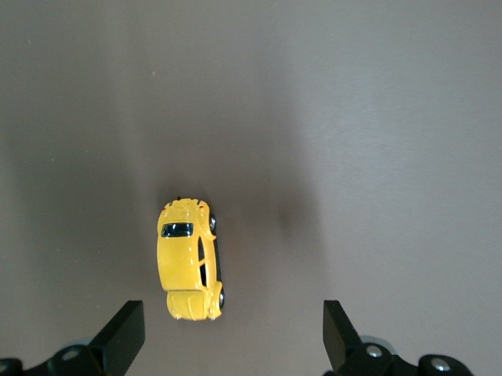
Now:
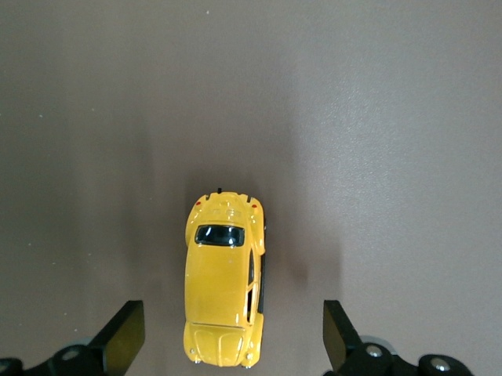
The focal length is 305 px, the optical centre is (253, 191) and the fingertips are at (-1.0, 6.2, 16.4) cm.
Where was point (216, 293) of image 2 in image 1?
[179, 268]
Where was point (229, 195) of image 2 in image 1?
[185, 201]
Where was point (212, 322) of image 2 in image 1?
[180, 288]
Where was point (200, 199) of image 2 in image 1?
[165, 205]
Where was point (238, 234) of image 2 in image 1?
[189, 228]
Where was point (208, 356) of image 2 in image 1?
[184, 313]
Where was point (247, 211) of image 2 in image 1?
[196, 211]
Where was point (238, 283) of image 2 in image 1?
[191, 261]
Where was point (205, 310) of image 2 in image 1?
[174, 281]
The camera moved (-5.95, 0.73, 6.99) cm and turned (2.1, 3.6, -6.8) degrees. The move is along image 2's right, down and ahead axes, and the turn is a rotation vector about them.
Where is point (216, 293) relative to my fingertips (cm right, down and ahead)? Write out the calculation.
In image 1: (179, 268)
Lens distortion: small
Without the rotation = (179, 268) rotated by (-2.1, -3.6, 6.8) degrees = (148, 271)
Shift in x = 148 - 216 = -68 px
Pixels from centre = 148 - 253 = -105 px
Depth = (focal length × move right - pixels from centre × move ahead) / shift = (305 × (-5.95) - (-105) × 6.99) / (-68) = (-1814.75 - (-733.95)) / (-68) = -1080.8 / (-68) = 15.9 cm
Right of the camera = (x - centre x) × depth / focal length = (216 - 253) × 15.9 / 305 = -1.9 cm
Down from the camera = (y - centre y) × depth / focal length = (293 - 191) × 15.9 / 305 = 5.3 cm
Offset = (right, down, depth) - fingertips = (-1.9, 5.3, 15.9) - (-1.0, 6.2, 16.4) = (-0.9, -0.9, -0.5) cm
Between the fingers? yes
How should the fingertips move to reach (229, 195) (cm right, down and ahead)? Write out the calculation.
In image 1: (185, 201)
Lens distortion: small
Without the rotation = (185, 201) rotated by (-2.1, -3.6, 6.8) degrees = (163, 203)
Shift in x = 163 - 229 = -66 px
Pixels from centre = 163 - 253 = -90 px
Depth = (focal length × move right - pixels from centre × move ahead) / shift = (305 × (-5.95) - (-90) × 6.99) / (-66) = (-1814.75 - (-629.1)) / (-66) = -1185.65 / (-66) = 18.0 cm
Right of the camera = (x - centre x) × depth / focal length = (229 - 253) × 18.0 / 305 = -1.4 cm
Down from the camera = (y - centre y) × depth / focal length = (195 - 191) × 18.0 / 305 = 0.2 cm
Offset = (right, down, depth) - fingertips = (-1.4, 0.2, 18.0) - (-1.0, 6.2, 16.4) = (-0.4, -6.0, 1.6) cm
Between the fingers? no
